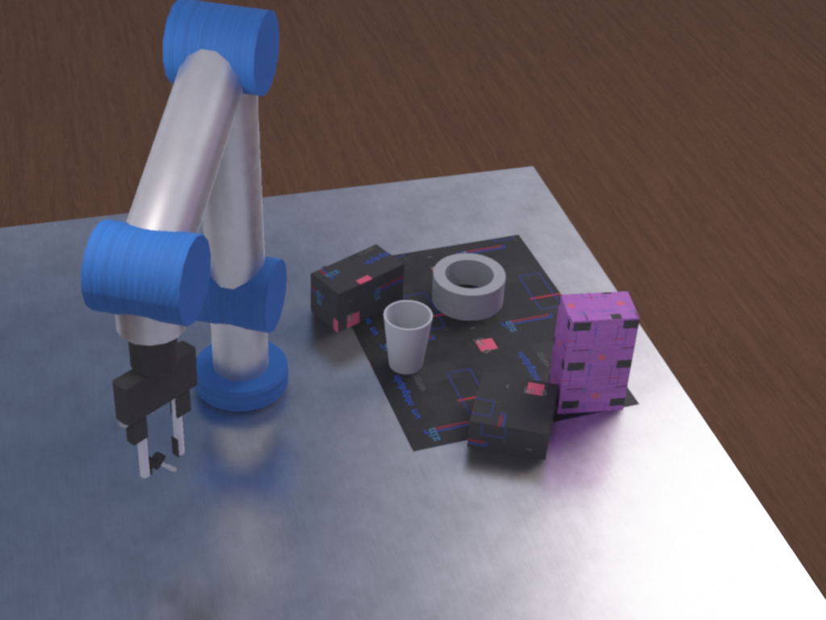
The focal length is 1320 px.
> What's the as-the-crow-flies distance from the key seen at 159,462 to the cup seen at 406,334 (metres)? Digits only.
0.43
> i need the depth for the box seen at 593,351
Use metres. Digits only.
1.81
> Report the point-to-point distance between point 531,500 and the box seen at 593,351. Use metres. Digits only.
0.22
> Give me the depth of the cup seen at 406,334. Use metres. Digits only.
1.87
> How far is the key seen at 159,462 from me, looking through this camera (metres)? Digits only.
1.59
